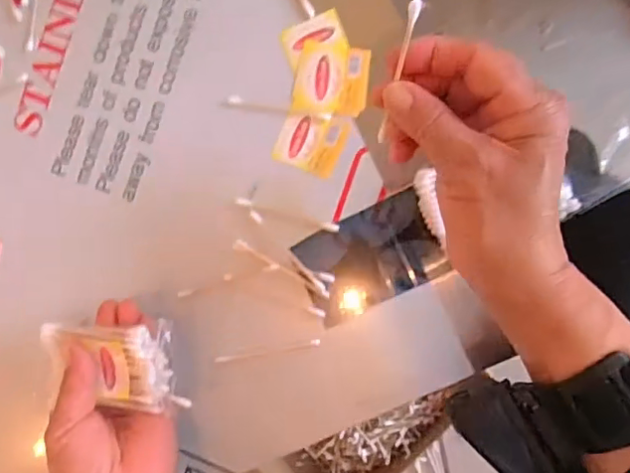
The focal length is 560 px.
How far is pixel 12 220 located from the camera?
40.2 cm

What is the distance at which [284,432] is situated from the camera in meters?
0.368

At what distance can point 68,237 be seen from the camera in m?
0.385

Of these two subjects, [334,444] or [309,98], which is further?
[334,444]

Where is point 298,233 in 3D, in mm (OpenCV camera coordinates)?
(-11, -2, 368)

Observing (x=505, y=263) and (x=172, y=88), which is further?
(x=172, y=88)

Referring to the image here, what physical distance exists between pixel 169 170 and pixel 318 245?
0.386ft

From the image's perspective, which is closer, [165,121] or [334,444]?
[165,121]

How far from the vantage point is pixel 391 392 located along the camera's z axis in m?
0.365

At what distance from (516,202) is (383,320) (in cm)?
15.3

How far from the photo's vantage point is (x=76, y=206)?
391 millimetres

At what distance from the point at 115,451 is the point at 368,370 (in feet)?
0.531

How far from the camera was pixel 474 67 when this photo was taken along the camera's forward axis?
0.815ft

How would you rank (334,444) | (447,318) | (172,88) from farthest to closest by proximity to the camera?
(334,444) → (172,88) → (447,318)

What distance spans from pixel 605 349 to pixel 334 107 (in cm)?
21.7

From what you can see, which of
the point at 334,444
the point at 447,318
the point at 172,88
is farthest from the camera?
the point at 334,444

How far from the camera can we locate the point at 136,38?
1.291 feet

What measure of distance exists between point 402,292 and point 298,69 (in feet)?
0.537

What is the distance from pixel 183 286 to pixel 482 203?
22.2cm

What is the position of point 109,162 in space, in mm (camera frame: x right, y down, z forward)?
(-145, -52, 394)

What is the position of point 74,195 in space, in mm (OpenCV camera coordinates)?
(-170, -29, 394)

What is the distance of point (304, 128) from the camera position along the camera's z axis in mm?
371

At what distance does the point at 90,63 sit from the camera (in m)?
0.398
